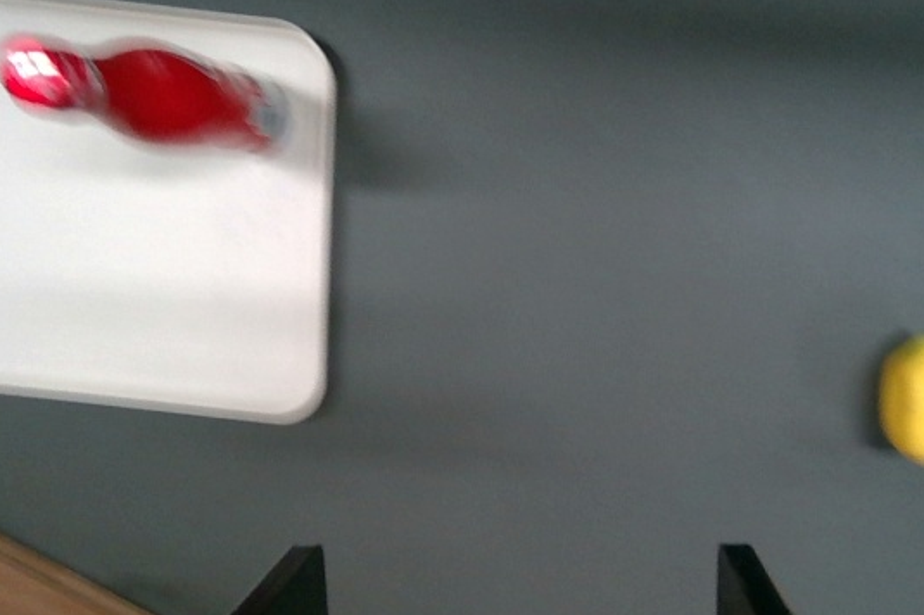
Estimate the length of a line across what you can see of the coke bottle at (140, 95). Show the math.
Real size: about 4.3 cm
Opposite edges: (135, 138), (148, 45)
Size in pixels = sqrt((148 - 135)^2 + (138 - 45)^2) = 94 px
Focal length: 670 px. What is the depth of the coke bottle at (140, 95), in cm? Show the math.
Depth = focal length * real size / size in pixels = 670 * 4.3 / 94 = 30.6 cm
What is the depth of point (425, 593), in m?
0.507
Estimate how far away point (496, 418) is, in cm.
47.8
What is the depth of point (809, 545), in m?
0.500
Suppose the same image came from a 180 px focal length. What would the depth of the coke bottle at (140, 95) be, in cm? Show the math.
Depth = focal length * real size / size in pixels = 180 * 4.3 / 94 = 8.2 cm
